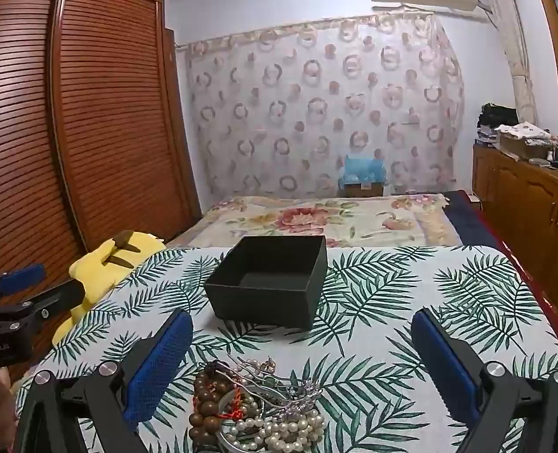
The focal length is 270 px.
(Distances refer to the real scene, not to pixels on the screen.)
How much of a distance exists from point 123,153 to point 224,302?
1.027m

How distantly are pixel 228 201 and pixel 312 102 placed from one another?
1.081m

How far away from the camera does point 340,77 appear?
1851mm

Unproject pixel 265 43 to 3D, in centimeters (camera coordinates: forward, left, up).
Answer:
(185.1, 14.4, 150.6)

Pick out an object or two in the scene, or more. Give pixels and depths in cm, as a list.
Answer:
- leaf-print tablecloth (391, 292): 31.7 cm

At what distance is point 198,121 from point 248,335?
2.336m

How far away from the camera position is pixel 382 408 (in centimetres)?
17.9

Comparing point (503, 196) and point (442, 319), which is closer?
point (442, 319)

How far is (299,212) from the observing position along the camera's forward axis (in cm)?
141.7

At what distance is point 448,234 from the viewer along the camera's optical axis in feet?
3.144

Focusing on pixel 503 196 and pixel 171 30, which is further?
pixel 171 30

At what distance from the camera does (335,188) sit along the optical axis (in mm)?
2223

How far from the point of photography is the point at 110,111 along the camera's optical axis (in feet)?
2.982

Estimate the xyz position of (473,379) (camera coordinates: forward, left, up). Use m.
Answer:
(0.054, -0.056, -0.045)

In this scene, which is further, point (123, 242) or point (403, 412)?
point (123, 242)

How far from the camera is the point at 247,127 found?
2180mm

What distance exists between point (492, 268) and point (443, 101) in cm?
196.8

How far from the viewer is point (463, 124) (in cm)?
170.6
